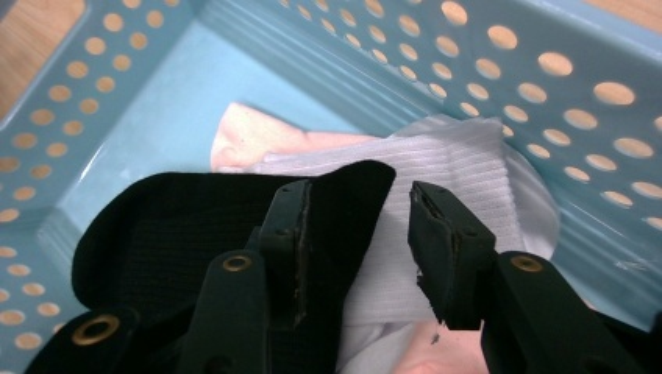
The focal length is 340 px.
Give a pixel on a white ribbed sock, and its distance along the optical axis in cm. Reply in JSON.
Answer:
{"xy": [461, 170], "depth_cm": 12.6}

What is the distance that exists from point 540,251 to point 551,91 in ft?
0.218

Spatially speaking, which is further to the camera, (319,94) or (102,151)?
(102,151)

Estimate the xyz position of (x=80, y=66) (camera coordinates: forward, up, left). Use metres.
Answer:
(0.170, 0.061, 0.126)

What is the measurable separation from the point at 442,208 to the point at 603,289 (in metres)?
0.102

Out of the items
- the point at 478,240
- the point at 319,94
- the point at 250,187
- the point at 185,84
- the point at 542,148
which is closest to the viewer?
the point at 478,240

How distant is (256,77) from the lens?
187 millimetres

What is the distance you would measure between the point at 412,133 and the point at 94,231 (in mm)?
158

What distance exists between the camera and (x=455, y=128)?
0.131 meters

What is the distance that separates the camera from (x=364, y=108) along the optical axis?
0.552ft

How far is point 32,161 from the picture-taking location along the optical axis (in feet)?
0.586

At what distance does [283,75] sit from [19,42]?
0.213 metres

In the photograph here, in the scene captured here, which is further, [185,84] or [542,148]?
[185,84]

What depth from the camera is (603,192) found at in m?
0.121

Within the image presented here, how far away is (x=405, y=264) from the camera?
130 millimetres

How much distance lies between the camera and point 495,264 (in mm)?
70

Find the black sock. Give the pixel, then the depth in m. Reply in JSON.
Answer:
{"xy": [172, 226], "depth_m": 0.158}

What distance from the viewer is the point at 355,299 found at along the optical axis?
133 mm

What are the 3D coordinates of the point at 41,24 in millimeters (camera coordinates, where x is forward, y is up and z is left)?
(242, 117, 207)
